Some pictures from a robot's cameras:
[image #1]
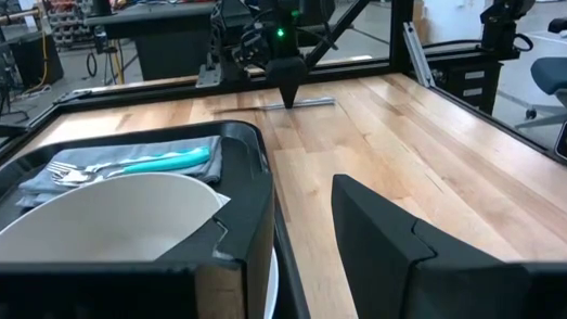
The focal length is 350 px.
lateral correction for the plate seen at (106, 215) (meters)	0.168 to the left
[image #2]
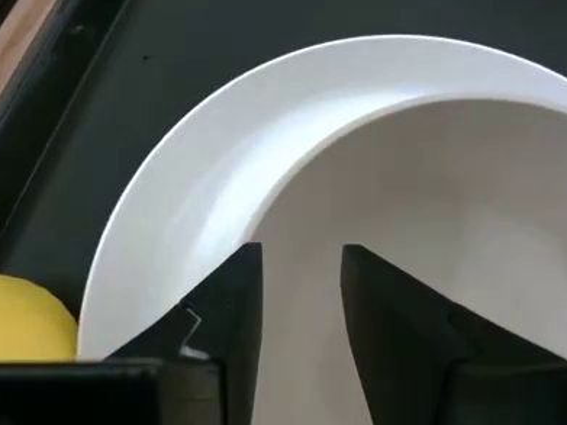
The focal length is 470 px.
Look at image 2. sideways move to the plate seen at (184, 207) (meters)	0.040 to the left
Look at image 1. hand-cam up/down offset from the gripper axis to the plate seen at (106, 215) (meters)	0.137 down
